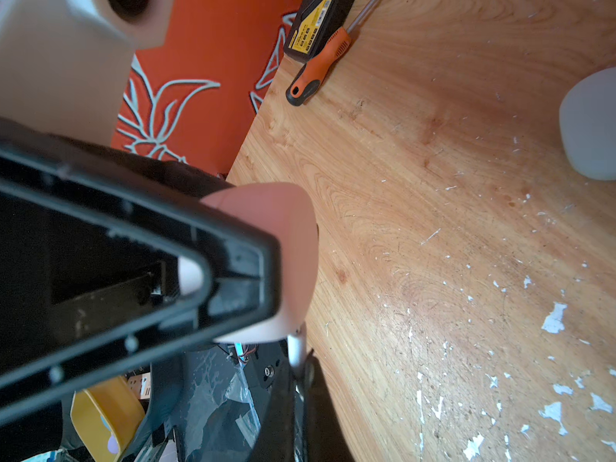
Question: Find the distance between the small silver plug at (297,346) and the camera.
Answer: approximately 9.4 centimetres

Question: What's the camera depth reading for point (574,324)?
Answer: approximately 17.0 centimetres

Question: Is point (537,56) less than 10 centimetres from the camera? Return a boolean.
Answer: false

